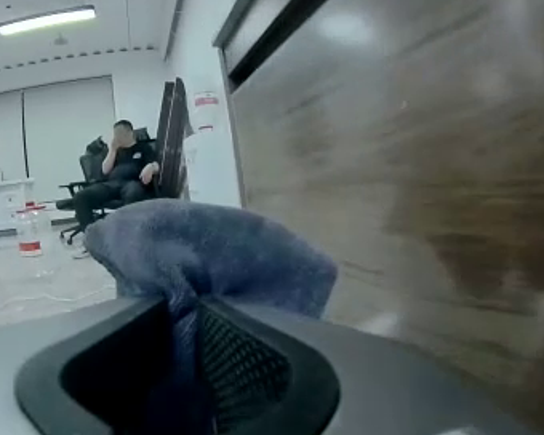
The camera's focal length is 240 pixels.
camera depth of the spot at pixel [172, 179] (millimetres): 2314
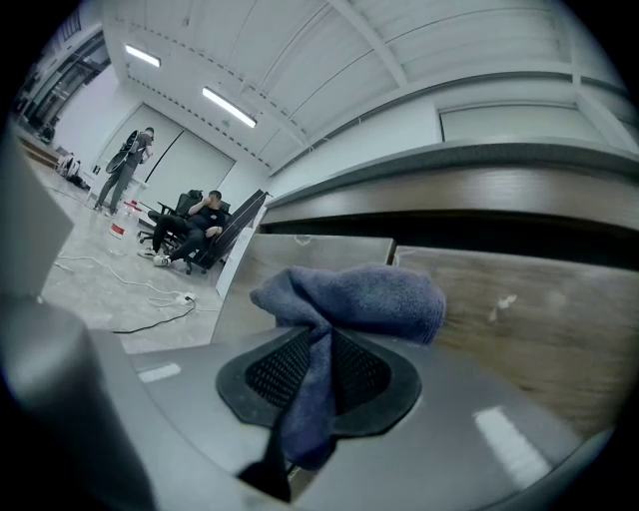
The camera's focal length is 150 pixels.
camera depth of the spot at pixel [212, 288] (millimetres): 1422
